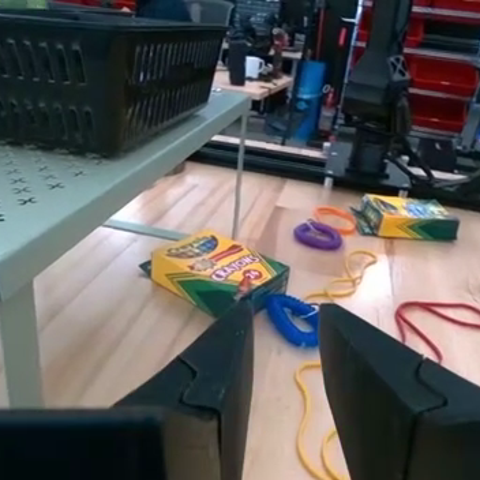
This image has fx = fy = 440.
The yellow-and-green crayon box @ (206, 267) within 60 cm of the fingers' ends?
Yes.
